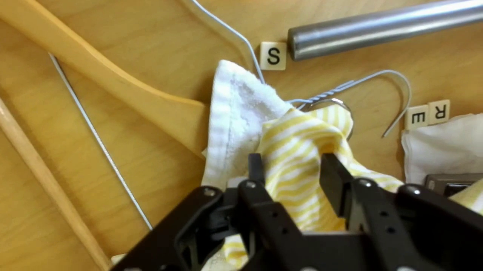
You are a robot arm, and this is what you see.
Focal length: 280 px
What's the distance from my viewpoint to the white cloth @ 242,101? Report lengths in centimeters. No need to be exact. 19
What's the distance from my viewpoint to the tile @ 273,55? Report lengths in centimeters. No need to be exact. 20
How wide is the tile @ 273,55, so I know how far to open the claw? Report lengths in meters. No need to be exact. 0.02
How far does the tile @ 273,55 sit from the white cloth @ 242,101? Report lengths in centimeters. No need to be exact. 4
